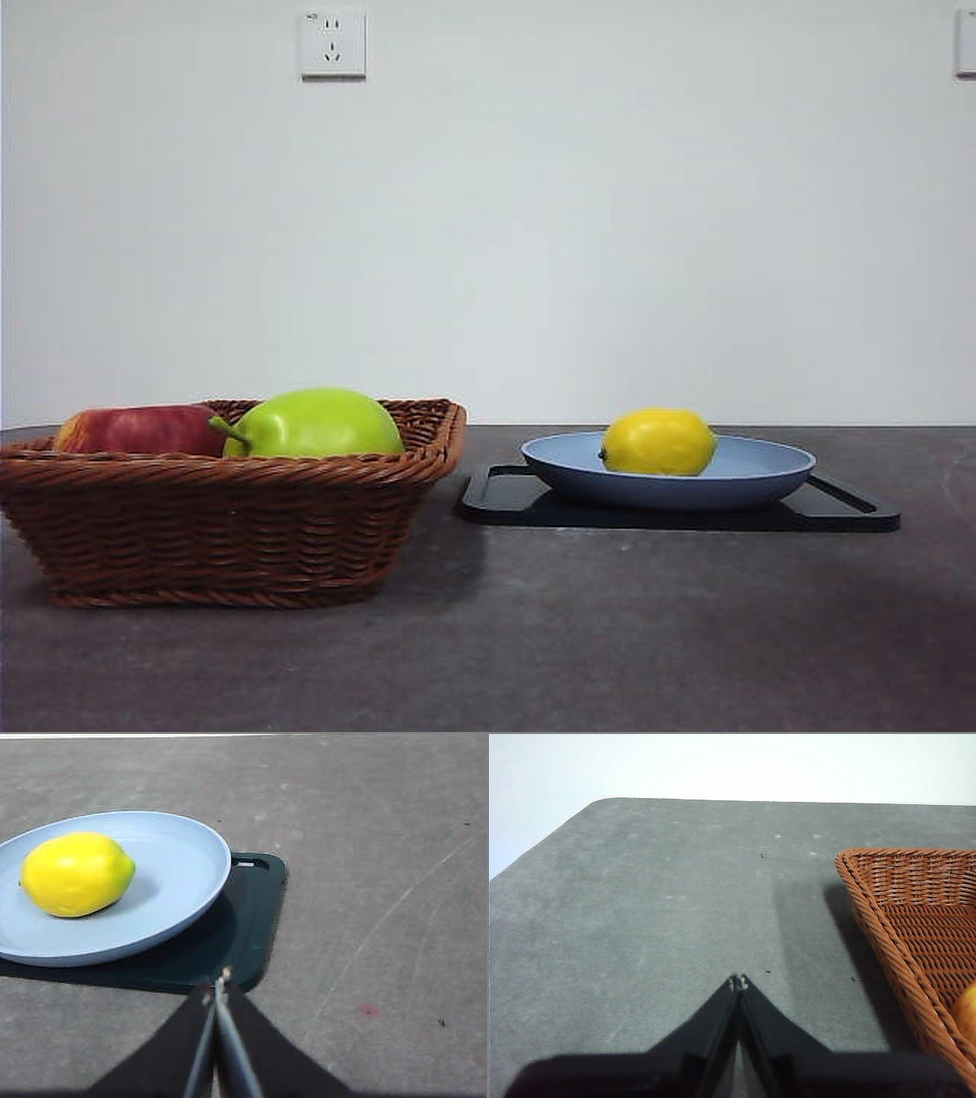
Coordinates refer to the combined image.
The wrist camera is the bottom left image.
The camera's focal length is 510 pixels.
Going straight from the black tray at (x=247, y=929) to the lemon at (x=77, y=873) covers 119 millimetres.
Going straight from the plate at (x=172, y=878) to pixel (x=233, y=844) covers 89 millimetres.
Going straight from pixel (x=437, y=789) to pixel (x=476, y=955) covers 264 millimetres.
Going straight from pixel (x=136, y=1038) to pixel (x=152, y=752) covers 501 millimetres.
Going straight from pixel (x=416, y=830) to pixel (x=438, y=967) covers 183 millimetres.
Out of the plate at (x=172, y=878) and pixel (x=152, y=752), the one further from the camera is pixel (x=152, y=752).
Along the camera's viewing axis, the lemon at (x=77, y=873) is 331 millimetres out.
